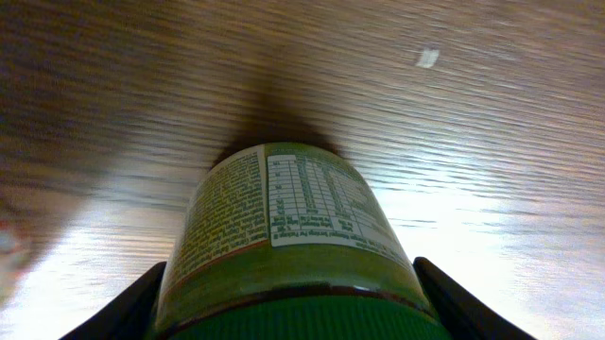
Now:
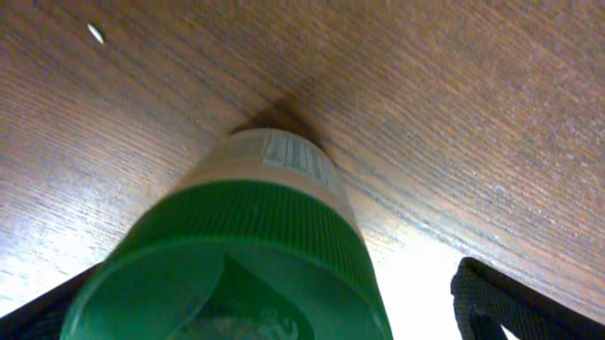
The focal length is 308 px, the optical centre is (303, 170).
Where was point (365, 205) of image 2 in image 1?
[55, 200]
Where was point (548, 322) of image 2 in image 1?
on the gripper
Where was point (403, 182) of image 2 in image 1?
[81, 158]
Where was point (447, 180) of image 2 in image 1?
[140, 137]
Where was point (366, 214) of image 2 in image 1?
[67, 210]
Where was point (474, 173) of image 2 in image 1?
[169, 116]
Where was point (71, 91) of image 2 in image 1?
out of view
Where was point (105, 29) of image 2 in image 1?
out of view
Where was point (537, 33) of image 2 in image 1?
out of view
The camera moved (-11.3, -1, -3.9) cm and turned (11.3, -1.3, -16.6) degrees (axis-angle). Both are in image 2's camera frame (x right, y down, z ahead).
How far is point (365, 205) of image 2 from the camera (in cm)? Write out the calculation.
Match in image 1: (55, 200)
Lens distortion: small
With the camera's turn undone = (55, 200) rotated by (-11.3, 1.3, 16.6) degrees = (56, 189)
Parallax in x = 56 - 365 = -309 px
Pixels from centre = 56 - 303 = -247 px
Depth = (focal length * move right - pixels from centre * move ahead) / parallax = (308 * (-11.3) - (-247) * (-3.9)) / (-309) = (-3480.4 - 963.3) / (-309) = -4443.7 / (-309) = 14.4 cm
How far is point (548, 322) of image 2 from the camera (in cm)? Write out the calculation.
Match in image 1: it moves with the camera, so can't triangulate
Estimated depth ~ 6.1 cm
